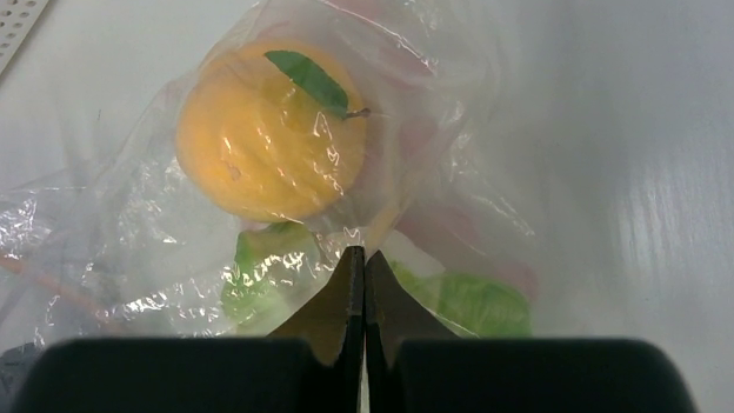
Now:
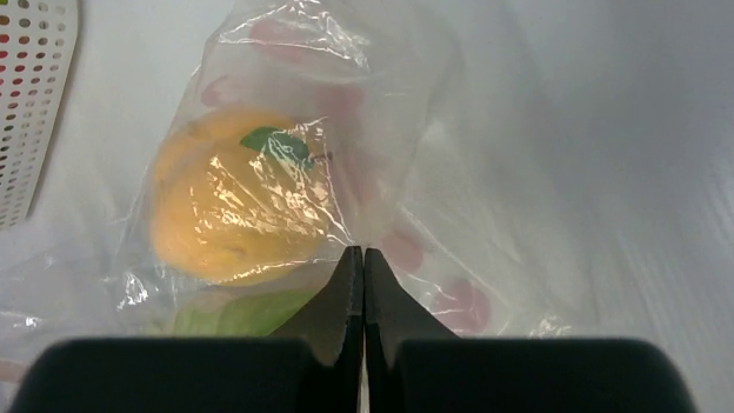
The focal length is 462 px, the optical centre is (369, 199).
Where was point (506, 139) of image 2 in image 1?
[661, 86]
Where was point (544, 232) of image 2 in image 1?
[680, 186]
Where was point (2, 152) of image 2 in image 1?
out of view
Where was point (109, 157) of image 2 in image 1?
[123, 49]
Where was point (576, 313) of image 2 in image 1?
[696, 272]
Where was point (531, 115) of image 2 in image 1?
[696, 64]
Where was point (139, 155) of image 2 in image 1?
[168, 52]
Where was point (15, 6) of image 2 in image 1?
out of view
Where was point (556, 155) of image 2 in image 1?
[715, 109]
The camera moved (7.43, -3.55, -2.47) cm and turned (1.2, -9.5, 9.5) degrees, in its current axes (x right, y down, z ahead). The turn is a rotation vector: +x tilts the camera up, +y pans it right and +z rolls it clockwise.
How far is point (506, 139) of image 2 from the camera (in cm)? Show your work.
In image 1: (661, 86)
Lens distortion: small
Corrected for the turn = (661, 86) rotated by (-1.2, 9.5, -9.5) degrees = (753, 23)
Shift in x = 753 - 506 = 247 px
Pixels from centre = 753 - 369 = 384 px
Depth = (focal length * move right - pixels from centre * move ahead) / shift = (462 * 7.43 - 384 * (-2.47)) / 247 = (3432.66 - (-948.48)) / 247 = 4381.14 / 247 = 17.7 cm
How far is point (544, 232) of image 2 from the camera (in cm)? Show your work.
In image 1: (680, 186)
Lens distortion: small
Corrected for the turn = (680, 186) rotated by (-1.2, 9.5, -9.5) degrees = (799, 129)
Shift in x = 799 - 544 = 255 px
Pixels from centre = 799 - 369 = 430 px
Depth = (focal length * move right - pixels from centre * move ahead) / shift = (462 * 7.43 - 430 * (-2.47)) / 255 = (3432.66 - (-1062.1)) / 255 = 4494.76 / 255 = 17.6 cm
